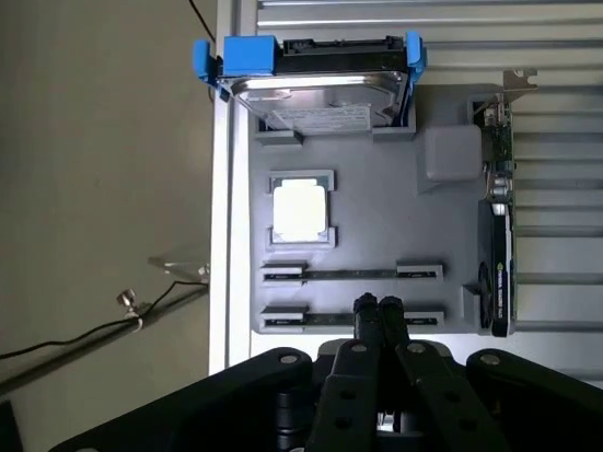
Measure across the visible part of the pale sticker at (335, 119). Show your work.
Actual size ≈ 6.2 cm
Edges: (279, 119), (369, 119)
Apparent size = 369 − 279 = 90 px
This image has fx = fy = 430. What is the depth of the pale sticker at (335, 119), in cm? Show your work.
Depth = focal length × actual size ÷ apparent size = 430 × 6.2 ÷ 90 = 29.6 cm
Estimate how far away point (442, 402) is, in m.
0.083
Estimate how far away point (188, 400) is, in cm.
8.6
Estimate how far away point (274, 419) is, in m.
0.098
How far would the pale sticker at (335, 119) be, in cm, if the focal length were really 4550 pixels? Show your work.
Depth = focal length × actual size ÷ apparent size = 4550 × 6.2 ÷ 90 = 313.4 cm
